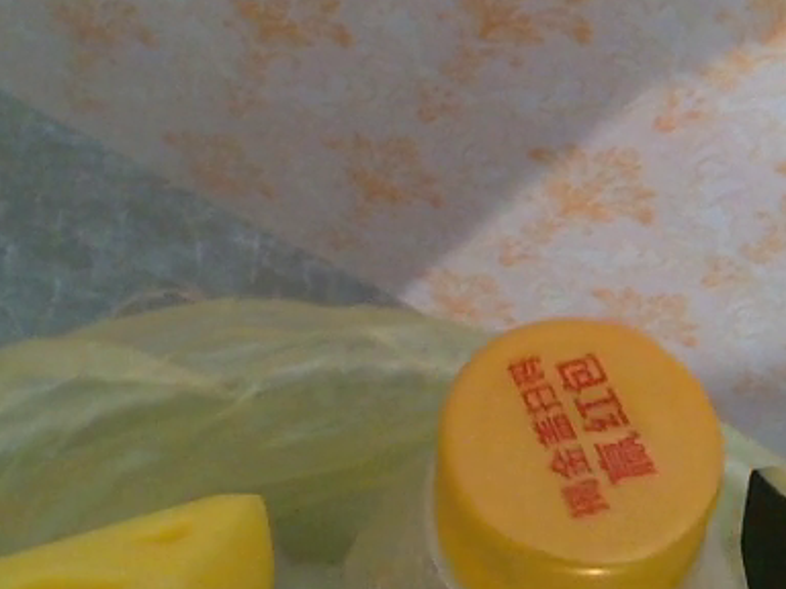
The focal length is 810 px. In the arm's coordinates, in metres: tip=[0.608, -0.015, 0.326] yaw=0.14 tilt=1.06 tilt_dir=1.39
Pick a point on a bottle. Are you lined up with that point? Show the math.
Bottle: pixel (547, 571)
Spot straight below the gripper: (503, 514)
Gap right in the picture ≈ -0.005 m (as if seen from straight overhead; perspective puts the point's pixel right of the landing spot)
Gap up in the picture ≈ -0.008 m
Picture right, in the arm's axes = (cos(yaw), sin(yaw)) = (cos(0.14), sin(0.14)) = (0.990, 0.140)
Picture up, in the arm's axes = (-sin(yaw), cos(yaw)) = (-0.140, 0.990)
Move = gap right × picture right + gap up × picture up = -0.005 × (0.990, 0.140) + (-0.008) × (-0.140, 0.990) = (-0.004, -0.009) m
Goal = tip + move = (0.608, -0.015) + (-0.004, -0.009) = (0.604, -0.024) m
Distance to move = √((-0.004)² + (-0.009)²) = 0.010 m
Lined up (within 0.02 m)? 0.010 < 0.02, so yes
